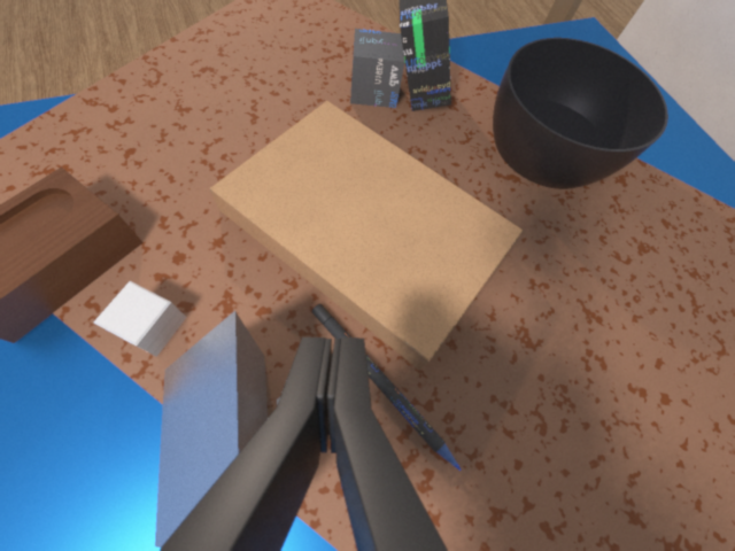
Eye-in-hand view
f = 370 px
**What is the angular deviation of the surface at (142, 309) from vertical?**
~90°.

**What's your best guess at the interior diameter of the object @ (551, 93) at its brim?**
~0.138 meters.

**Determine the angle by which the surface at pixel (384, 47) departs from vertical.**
~90°.

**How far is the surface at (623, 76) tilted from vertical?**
~2°.

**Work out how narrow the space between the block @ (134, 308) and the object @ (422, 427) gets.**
~0.089 meters.

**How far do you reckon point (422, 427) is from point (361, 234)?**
~0.141 meters.

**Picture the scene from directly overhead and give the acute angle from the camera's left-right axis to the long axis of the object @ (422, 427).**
~48°.

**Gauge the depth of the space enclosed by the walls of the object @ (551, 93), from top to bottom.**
~0.058 meters.

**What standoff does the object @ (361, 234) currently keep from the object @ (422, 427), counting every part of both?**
~0.009 meters.

